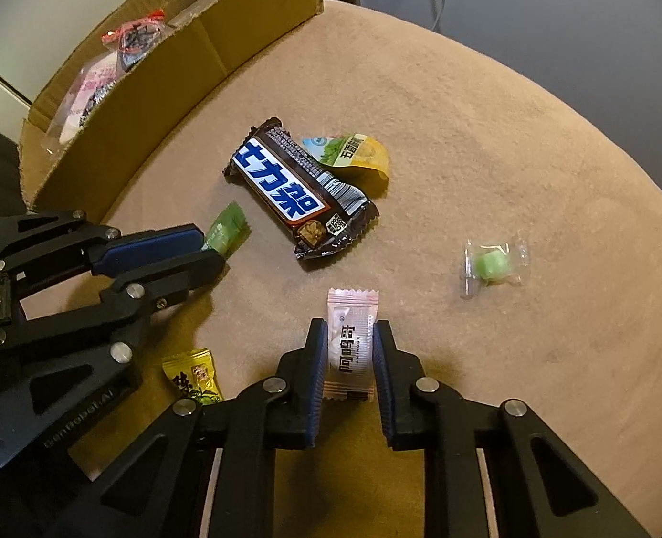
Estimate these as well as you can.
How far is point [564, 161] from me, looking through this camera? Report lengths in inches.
4.9in
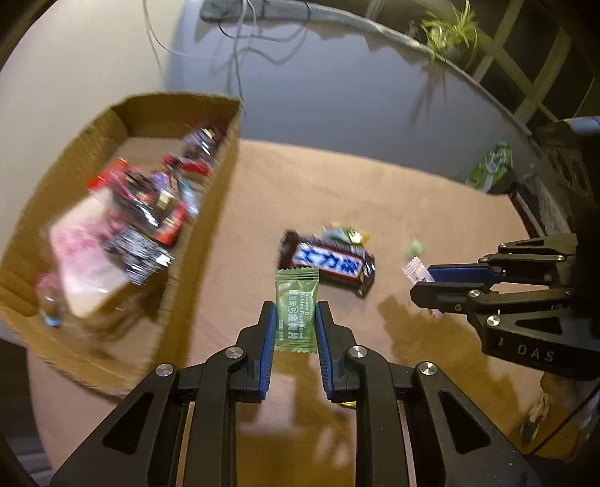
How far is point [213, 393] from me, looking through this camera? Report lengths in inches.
2.2in
